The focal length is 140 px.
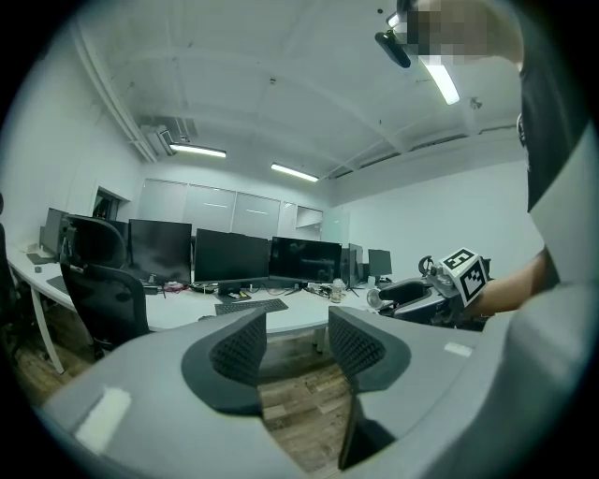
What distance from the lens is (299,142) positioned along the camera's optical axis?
9.574 feet

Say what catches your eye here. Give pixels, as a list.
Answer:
- keyboard [250,306]

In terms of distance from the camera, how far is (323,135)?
272.9cm

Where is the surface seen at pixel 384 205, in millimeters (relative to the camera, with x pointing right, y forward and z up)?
(1948, 2933, 768)

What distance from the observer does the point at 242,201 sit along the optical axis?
11.180 ft

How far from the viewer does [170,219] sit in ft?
8.56

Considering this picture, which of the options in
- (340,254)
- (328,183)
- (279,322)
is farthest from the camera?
(328,183)

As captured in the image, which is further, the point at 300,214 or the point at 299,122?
the point at 300,214

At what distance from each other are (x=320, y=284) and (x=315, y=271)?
272mm

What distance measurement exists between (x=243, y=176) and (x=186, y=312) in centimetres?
359.6

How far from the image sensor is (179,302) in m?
0.63

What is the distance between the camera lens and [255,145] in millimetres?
3228

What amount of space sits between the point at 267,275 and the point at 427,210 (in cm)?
296.0

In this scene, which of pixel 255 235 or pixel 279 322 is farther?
pixel 255 235

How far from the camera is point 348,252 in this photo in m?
1.12

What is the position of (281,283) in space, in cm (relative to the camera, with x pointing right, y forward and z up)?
(-16.7, 123.5, -40.3)

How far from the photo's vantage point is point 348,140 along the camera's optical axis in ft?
9.07

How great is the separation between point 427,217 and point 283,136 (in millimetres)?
3400
